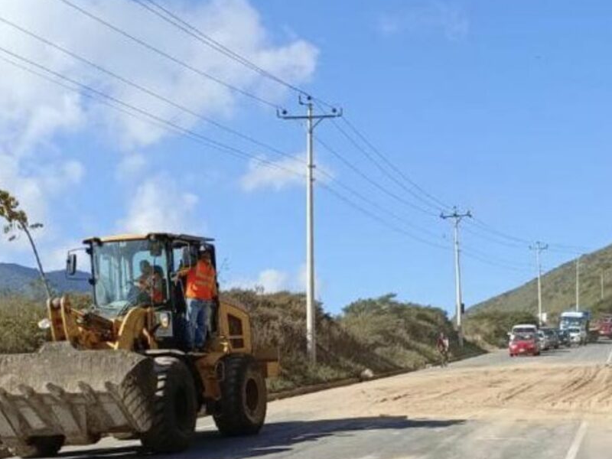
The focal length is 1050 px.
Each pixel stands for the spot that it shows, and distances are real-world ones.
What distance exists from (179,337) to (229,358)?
4.04 ft

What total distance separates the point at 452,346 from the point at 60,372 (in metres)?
65.0

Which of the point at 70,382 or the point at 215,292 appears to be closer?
the point at 70,382

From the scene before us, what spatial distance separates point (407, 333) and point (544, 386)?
1582 inches

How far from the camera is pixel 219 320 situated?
62.2 feet

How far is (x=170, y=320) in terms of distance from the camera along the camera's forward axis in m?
17.3

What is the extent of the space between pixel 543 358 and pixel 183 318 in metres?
46.1

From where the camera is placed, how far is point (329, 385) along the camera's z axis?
38216 mm

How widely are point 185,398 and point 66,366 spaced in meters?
1.99

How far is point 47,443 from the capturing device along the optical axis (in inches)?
654

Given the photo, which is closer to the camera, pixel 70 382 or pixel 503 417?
pixel 70 382

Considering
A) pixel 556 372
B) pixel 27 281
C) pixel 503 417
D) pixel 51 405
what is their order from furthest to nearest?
pixel 556 372 → pixel 27 281 → pixel 503 417 → pixel 51 405

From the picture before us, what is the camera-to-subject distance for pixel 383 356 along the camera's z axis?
54.6 m

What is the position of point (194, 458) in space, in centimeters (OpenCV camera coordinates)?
(-163, 335, 1533)

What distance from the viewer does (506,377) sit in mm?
36833

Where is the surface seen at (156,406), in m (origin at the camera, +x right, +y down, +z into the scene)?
(-2.15, 2.55, 15.07)

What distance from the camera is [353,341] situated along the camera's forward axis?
51138mm

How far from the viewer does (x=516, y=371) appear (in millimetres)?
41971

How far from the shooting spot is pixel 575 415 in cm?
2260

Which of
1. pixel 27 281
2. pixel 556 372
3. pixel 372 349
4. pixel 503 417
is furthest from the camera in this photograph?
pixel 372 349

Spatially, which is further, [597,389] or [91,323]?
[597,389]

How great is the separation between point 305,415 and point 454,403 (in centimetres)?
413

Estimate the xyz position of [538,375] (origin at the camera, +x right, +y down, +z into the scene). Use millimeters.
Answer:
(8154, 5146, 36664)
